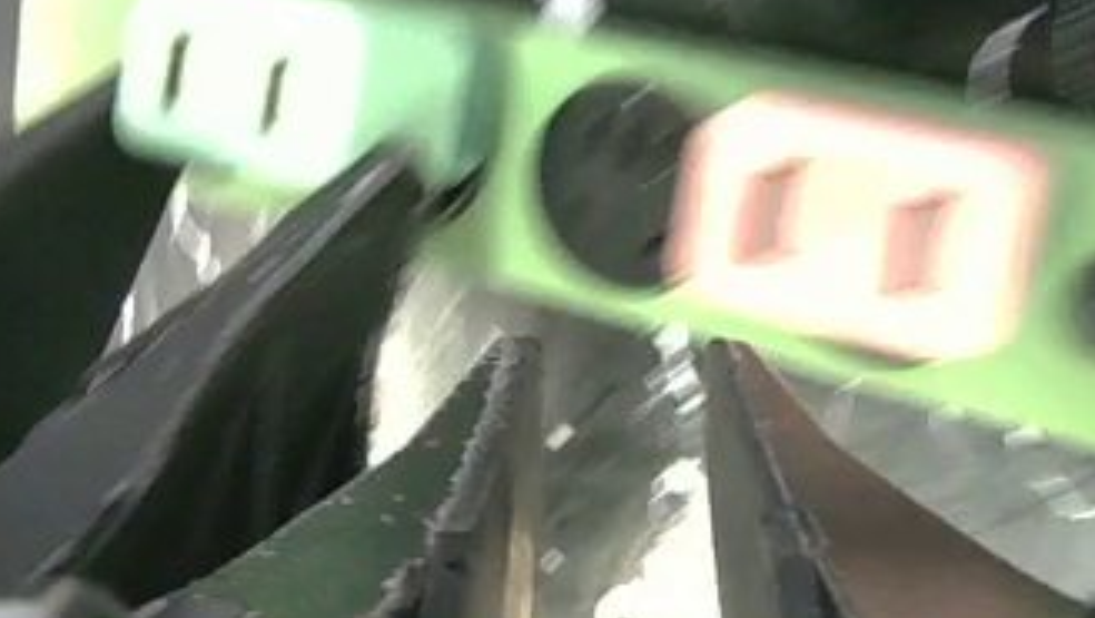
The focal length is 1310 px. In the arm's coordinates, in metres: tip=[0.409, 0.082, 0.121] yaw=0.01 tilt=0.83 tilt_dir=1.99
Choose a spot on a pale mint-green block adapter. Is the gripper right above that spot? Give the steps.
Pale mint-green block adapter: pixel (275, 85)
Going straight down, the gripper lands at: (854, 230)
Error right in the picture ≈ -0.060 m
Error up in the picture ≈ 0.032 m
Picture right, in the arm's axes = (cos(yaw), sin(yaw)) = (cos(0.01), sin(0.01)) = (1.000, 0.010)
Picture up, in the arm's axes = (-sin(yaw), cos(yaw)) = (-0.010, 1.000)
Move = error right × picture right + error up × picture up = -0.060 × (1.000, 0.010) + 0.032 × (-0.010, 1.000) = (-0.060, 0.031) m
Goal = tip + move = (0.409, 0.082) + (-0.060, 0.031) = (0.349, 0.113) m
Distance to move = √((-0.060)² + 0.031²) = 0.068 m
Lined up (within 0.02 m)? 0.068 ≥ 0.02, so no
